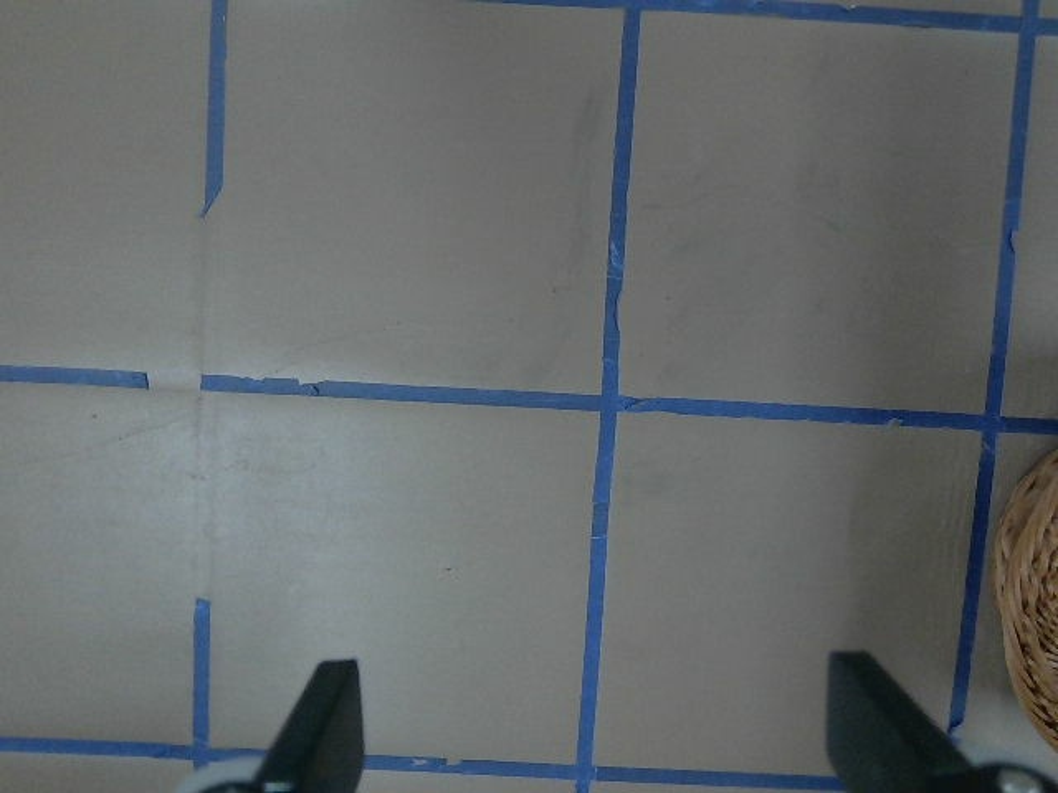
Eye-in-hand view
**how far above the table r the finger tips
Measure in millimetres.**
The tips are 315 millimetres up.

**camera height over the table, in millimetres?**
It's 469 millimetres up.

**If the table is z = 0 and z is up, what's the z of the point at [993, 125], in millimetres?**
It's 0 millimetres up.

